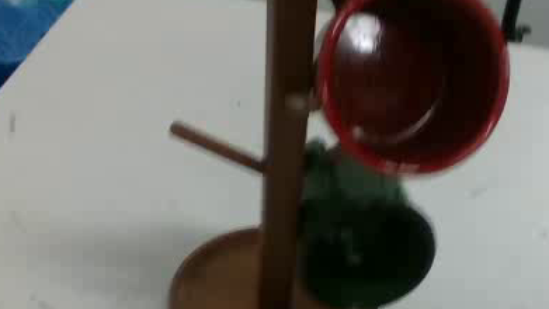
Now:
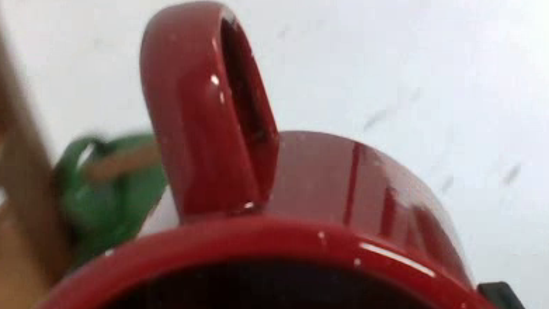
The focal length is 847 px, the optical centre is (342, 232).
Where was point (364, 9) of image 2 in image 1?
hidden
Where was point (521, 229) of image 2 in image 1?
out of view
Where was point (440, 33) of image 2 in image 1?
[515, 135]
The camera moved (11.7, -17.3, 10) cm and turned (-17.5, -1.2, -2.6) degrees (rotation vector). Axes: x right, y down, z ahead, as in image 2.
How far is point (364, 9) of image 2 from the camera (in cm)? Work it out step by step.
In image 1: hidden, so can't triangulate
Depth by eye ≈ 64.5 cm
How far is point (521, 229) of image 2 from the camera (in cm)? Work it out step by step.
In image 1: out of view, so can't triangulate
Depth by eye ≈ 56.1 cm
